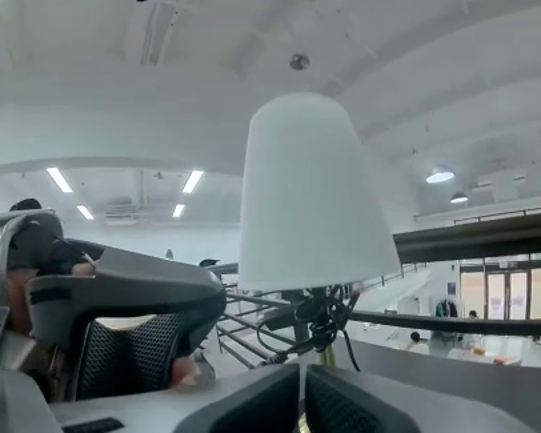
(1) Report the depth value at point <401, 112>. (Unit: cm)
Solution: It's 304.5cm away.
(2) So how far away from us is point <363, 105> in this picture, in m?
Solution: 3.032m, roughly.
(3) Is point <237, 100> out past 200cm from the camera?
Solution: yes
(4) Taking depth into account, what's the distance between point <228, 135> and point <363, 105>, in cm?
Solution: About 224.6cm.
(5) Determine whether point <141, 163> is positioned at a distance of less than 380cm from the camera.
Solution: yes
